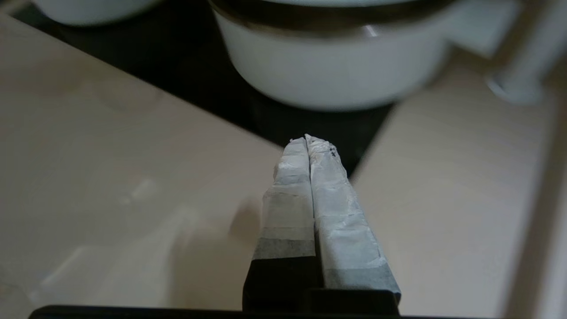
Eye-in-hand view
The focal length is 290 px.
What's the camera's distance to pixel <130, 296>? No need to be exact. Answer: I'd estimate 27 cm.
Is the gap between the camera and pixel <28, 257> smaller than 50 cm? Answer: Yes
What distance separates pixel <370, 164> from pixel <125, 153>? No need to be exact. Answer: Estimated: 30 cm.
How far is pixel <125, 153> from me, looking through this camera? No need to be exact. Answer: Roughly 36 cm.
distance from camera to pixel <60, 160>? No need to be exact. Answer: Around 36 cm.
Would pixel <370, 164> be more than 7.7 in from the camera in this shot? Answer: Yes
